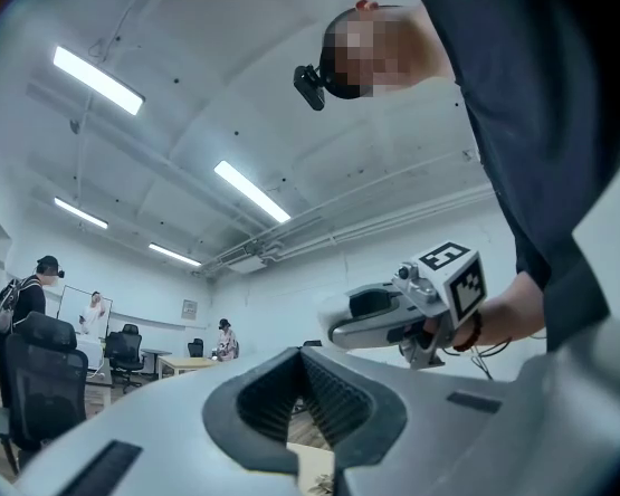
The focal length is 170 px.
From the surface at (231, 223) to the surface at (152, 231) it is 78.5 in.
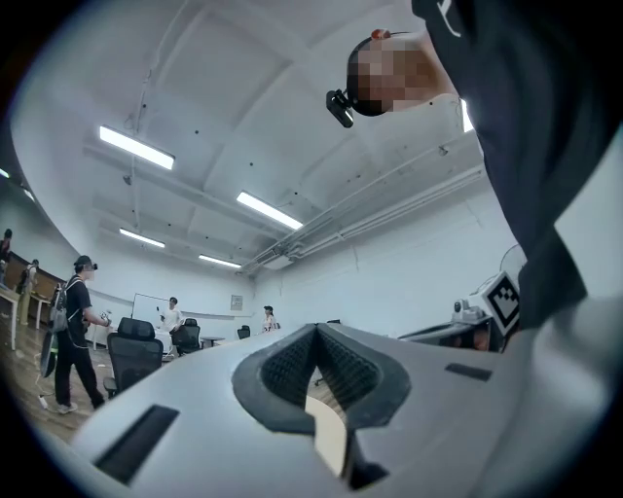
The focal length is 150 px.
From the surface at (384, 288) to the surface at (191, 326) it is 192.1 in.
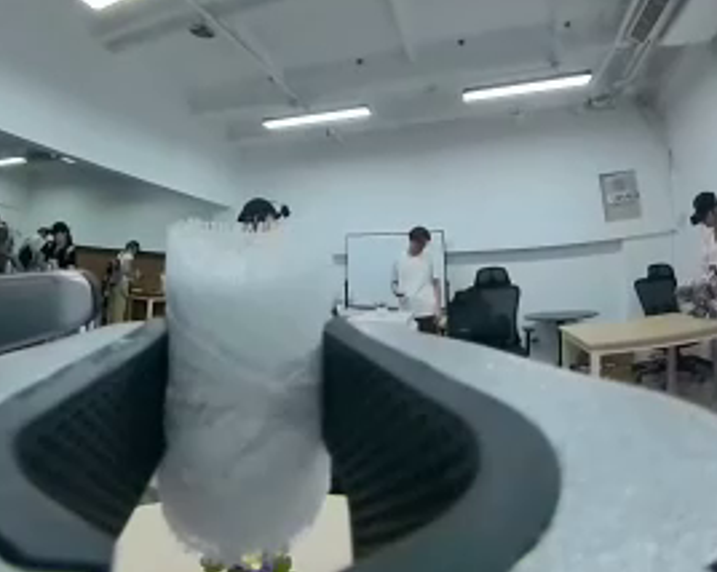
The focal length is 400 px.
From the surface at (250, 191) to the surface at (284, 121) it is 74.6 in.
